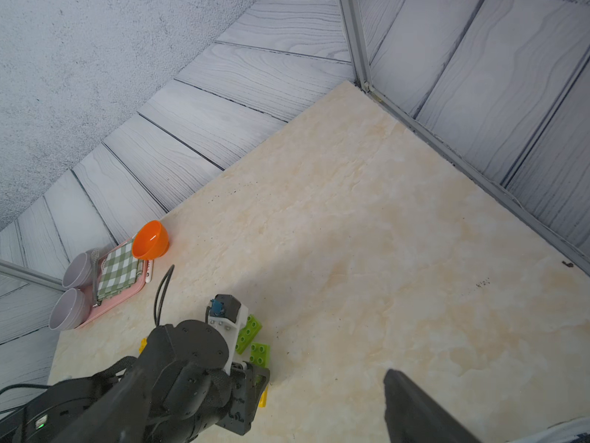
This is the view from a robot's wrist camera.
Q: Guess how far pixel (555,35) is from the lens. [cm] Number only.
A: 27
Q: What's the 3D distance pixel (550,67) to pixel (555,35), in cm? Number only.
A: 3
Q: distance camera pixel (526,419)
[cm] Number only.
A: 28
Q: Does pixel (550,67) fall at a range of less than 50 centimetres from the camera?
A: Yes
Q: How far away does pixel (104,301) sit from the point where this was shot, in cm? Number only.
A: 64
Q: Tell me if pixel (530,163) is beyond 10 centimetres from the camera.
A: Yes
